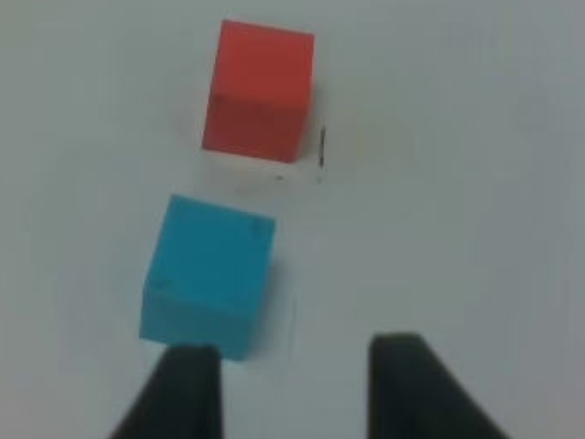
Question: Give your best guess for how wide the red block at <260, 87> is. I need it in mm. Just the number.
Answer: 39

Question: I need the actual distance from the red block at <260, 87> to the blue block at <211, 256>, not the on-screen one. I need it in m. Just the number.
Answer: 0.078

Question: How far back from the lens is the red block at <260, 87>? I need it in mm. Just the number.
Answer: 407

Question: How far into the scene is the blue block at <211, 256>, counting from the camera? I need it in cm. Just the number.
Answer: 36.3

